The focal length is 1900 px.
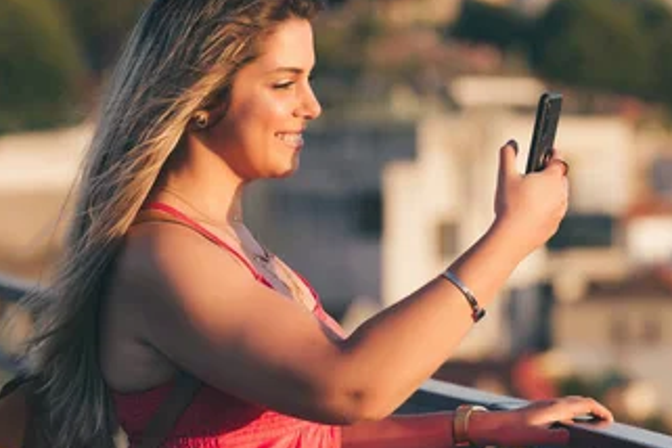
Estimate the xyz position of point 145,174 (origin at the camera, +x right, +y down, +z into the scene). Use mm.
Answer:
(-228, -59, 2291)

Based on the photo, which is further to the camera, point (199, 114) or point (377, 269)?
point (377, 269)

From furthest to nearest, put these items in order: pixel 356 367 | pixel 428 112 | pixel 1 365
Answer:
pixel 428 112
pixel 1 365
pixel 356 367

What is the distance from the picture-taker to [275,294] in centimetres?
214

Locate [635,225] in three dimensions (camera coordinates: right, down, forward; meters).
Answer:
(8.68, 0.03, 54.87)

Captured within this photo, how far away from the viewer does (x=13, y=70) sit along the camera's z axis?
5554cm

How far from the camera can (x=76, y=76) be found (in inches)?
2299

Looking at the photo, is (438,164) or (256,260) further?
(438,164)

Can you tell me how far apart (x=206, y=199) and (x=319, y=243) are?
159 ft

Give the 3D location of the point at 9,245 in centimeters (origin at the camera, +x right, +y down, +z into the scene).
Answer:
(-700, 47, 4116)

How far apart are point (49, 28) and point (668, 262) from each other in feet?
63.5

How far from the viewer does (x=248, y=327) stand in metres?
2.11

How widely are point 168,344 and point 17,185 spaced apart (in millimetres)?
40367

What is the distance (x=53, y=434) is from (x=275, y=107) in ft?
1.62

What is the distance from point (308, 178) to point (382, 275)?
4479 millimetres

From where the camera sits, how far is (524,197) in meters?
2.17

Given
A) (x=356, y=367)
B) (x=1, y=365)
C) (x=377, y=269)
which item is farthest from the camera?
(x=377, y=269)

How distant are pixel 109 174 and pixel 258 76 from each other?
0.22 meters

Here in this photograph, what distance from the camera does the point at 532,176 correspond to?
219cm

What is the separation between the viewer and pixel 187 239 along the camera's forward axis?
2.22 metres

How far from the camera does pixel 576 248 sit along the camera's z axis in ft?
169

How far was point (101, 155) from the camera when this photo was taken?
7.72 ft

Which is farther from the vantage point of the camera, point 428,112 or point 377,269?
point 428,112
